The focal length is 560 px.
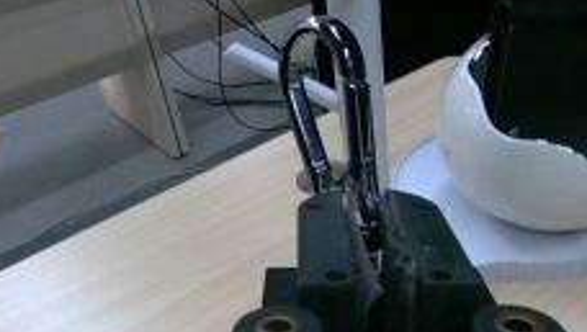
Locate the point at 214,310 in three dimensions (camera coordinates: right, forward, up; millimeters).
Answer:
(-48, 338, -88)

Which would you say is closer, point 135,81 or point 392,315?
point 392,315

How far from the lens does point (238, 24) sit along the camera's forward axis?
1490mm

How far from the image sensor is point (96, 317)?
0.347 meters

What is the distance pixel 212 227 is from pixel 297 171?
0.286 feet

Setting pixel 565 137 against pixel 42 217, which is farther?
pixel 42 217

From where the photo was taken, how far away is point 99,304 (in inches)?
14.00

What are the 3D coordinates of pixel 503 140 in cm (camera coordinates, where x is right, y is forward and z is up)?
(10.8, 28.4, 1.3)

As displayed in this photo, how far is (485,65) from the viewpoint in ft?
1.029

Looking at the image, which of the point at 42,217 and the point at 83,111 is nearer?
the point at 42,217

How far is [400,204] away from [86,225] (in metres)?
1.578

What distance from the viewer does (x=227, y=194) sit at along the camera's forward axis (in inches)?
17.40

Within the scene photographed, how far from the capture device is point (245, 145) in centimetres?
180.1

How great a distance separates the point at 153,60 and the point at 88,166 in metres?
0.509

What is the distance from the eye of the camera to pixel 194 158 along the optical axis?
1.789m

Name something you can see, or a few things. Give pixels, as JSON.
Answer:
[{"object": "metal carabiner", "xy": [333, 106]}]

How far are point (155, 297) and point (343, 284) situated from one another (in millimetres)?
300

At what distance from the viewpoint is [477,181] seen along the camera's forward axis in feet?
1.021
